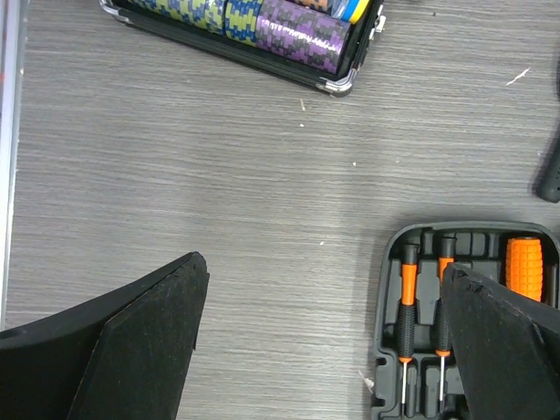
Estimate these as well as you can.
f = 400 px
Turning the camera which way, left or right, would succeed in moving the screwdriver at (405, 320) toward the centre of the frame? Right.
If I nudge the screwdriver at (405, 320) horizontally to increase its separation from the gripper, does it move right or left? Right.
